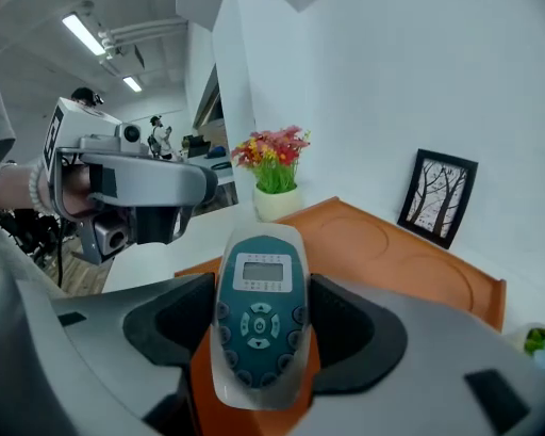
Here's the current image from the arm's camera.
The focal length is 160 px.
Please identify which of the remote control and point 292,58 is nearest the camera.
=> the remote control
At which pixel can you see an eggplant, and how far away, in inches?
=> not found
Does the camera see point 130,199 at a greater distance than point 389,178? Return a boolean.
=> false
Point 224,333 and point 137,133: which one is nearer to the camera?
=> point 224,333
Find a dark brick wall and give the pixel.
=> no dark brick wall visible
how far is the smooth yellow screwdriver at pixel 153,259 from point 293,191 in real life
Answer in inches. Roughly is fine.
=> no smooth yellow screwdriver visible
